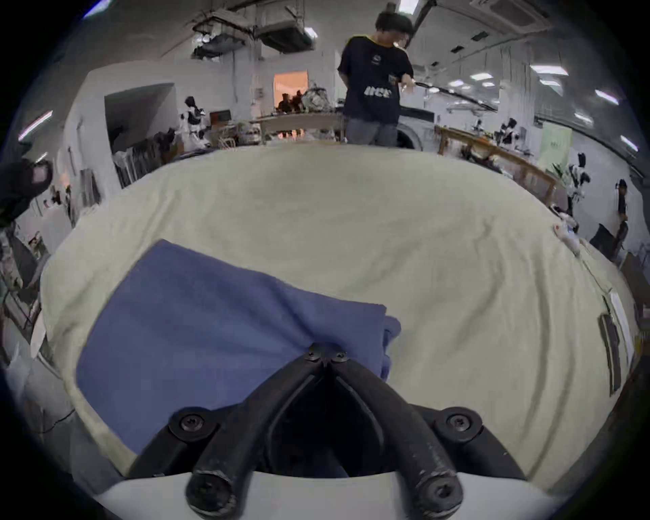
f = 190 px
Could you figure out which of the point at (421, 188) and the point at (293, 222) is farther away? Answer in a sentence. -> I think the point at (421, 188).
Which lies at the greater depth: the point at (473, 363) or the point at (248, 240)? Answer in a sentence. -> It's the point at (248, 240).
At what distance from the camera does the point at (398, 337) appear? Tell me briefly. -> Estimated at 13.7 cm.
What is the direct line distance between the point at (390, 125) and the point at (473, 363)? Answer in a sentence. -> It's about 130.0 cm.
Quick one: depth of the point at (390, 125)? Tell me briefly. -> Approximately 96.9 cm.
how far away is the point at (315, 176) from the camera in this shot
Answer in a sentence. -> I'd estimate 37.5 cm.
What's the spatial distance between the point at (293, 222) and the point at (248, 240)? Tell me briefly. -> Looks like 6.2 cm.
